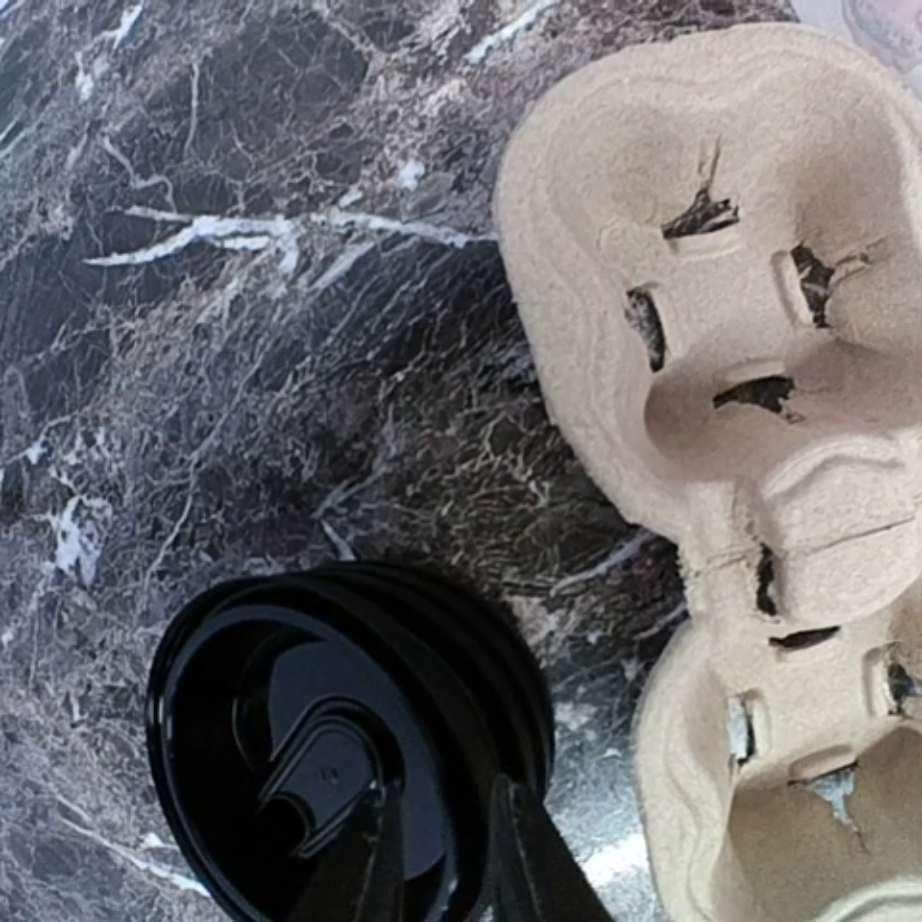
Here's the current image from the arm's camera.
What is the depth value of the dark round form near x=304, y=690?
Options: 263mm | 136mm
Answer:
136mm
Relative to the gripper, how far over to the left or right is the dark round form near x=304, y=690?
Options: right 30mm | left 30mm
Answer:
left 30mm
